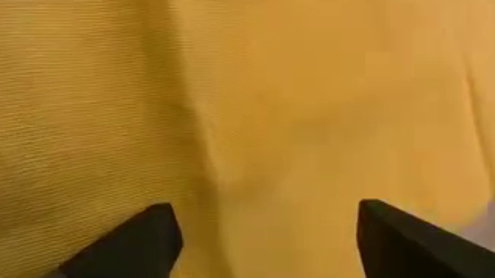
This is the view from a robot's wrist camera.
how far do I still have to push forward to be even with the napkin seen at (35, 55)

0.7 cm

how much do we shift the wrist sideways to center the fingers on the napkin seen at (35, 55)
1) right by 4.9 cm
2) left by 4.9 cm

2) left by 4.9 cm

In the hand cam, gripper up or down to aim squarely at the napkin seen at (35, 55)?
1) up
2) down

1) up

